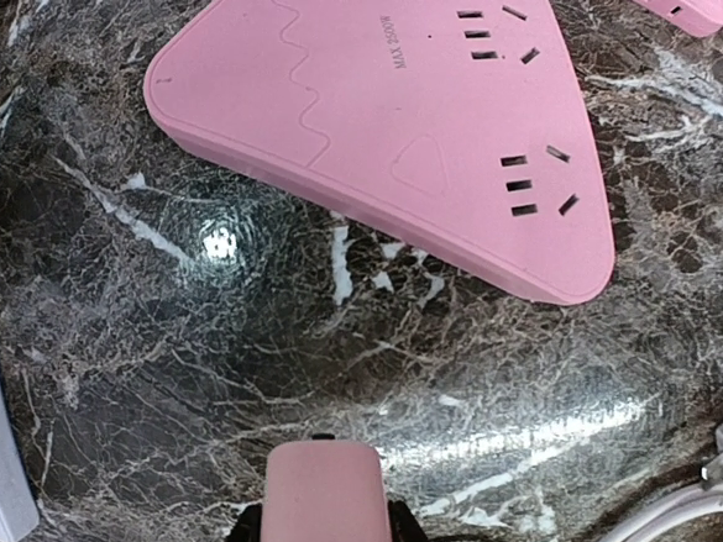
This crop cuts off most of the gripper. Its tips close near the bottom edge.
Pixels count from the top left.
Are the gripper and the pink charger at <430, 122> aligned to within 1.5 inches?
no
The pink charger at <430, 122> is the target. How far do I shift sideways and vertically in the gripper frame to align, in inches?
1.0 inches right and 3.4 inches up
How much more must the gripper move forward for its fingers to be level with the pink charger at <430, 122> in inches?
roughly 1.5 inches
